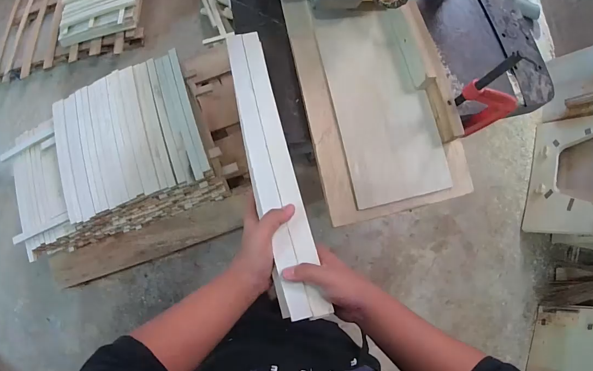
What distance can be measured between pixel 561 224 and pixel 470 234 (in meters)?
0.432

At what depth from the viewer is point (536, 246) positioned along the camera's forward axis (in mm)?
1325

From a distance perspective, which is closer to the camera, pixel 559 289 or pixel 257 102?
pixel 257 102

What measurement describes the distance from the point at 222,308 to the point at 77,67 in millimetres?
1536

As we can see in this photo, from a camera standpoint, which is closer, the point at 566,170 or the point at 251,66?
the point at 251,66

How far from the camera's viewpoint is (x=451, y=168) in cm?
55.5

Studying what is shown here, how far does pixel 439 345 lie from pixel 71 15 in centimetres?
174.7

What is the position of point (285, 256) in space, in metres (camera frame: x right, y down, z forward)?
(-0.014, 0.085, 0.402)

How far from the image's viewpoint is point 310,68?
0.567m

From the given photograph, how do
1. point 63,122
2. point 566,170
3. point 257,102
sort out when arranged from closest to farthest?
point 257,102 < point 63,122 < point 566,170

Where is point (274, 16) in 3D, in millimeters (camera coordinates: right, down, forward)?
(-48, -327, 597)

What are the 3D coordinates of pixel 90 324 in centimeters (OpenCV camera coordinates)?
(-87.4, 59.3, 114.1)

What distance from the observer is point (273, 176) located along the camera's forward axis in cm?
42.9

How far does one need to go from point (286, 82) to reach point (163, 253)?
2.750 ft

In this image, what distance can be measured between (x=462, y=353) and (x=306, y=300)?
0.650 feet

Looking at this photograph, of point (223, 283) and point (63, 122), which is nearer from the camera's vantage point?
point (223, 283)

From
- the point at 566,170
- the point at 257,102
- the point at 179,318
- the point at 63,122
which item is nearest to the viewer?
the point at 179,318

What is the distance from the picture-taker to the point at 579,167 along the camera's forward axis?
1141 millimetres

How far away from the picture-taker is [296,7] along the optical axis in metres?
0.586

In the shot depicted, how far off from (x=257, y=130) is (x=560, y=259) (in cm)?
167.7

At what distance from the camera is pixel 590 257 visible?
116.0cm

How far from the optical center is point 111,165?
0.891 m

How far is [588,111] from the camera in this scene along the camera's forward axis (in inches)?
43.72
